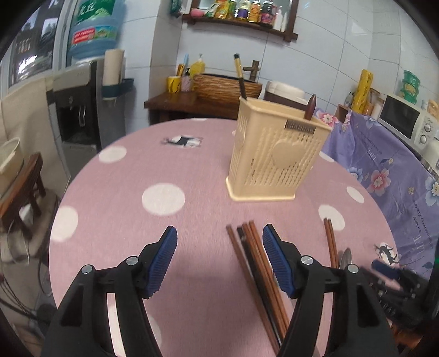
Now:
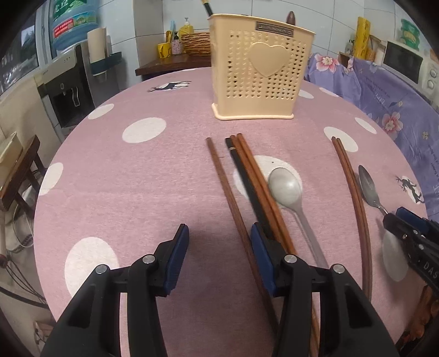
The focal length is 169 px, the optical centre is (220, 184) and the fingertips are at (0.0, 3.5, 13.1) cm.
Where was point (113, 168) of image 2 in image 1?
[139, 239]
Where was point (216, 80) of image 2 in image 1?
[237, 167]
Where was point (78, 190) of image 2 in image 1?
[104, 254]
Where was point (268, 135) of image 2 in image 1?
[273, 221]
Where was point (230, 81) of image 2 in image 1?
[250, 171]
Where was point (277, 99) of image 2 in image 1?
[285, 185]
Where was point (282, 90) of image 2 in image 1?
[290, 178]
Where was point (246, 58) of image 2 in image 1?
[269, 154]
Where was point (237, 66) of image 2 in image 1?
[259, 159]
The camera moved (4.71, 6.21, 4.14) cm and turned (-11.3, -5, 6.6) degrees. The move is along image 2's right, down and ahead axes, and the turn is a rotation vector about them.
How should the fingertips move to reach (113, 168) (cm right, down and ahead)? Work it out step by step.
Same point in image 1: (139, 239)
Lens distortion: too large to triangulate
Estimated depth ≈ 17.3 cm
Right of the camera ≈ -12.9 cm
Down from the camera ≈ -1.9 cm
Offset = (right, down, depth) - fingertips = (-12.9, -1.9, 17.3) - (0.0, 3.5, 13.1) = (-12.9, -5.4, 4.2) cm
Would closing now pinch that exact spot? no
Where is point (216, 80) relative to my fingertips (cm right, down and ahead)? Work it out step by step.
Same point in image 1: (237, 167)
Lens distortion: too large to triangulate
Estimated depth ≈ 19.5 cm
Right of the camera ≈ -0.4 cm
Down from the camera ≈ -13.8 cm
Offset = (right, down, depth) - fingertips = (-0.4, -13.8, 19.5) - (0.0, 3.5, 13.1) = (-0.4, -17.3, 6.4) cm
Would closing now pinch that exact spot? no
